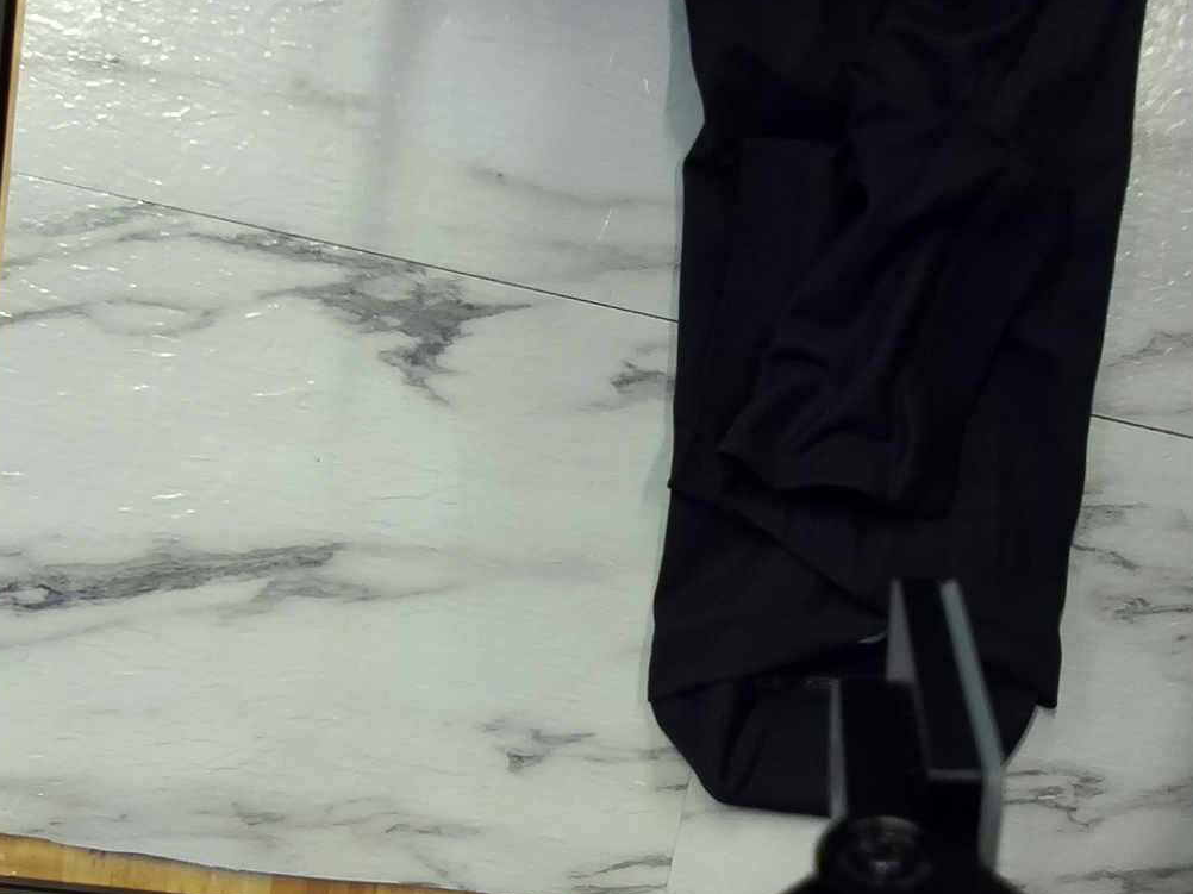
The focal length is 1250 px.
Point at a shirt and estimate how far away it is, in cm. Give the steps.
Location: (906, 388)
Opposite edges: (676, 372), (1094, 390)
Apparent span = sqrt((1094 - 676)**2 + (390 - 372)**2) = 418 px
Physical span ~ 19.0 cm
Depth = focal length * physical span / apparent span = 1250 * 19.0 / 418 = 56.8 cm
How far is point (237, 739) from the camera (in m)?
0.54
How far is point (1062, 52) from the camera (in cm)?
52.4
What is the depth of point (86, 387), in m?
0.50
